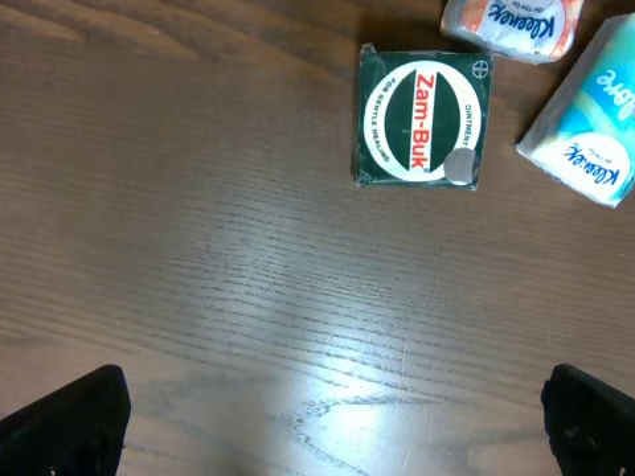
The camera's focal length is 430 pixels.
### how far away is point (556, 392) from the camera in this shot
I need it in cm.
The camera is 8.5 centimetres from point (556, 392).

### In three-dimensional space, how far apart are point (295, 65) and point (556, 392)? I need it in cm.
19.0 centimetres

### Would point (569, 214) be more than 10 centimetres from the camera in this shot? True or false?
true

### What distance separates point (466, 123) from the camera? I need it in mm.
About 199 millimetres.

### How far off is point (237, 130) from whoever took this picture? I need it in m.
Close to 0.231 metres.

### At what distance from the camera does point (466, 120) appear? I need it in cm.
It's about 19.9 centimetres away.

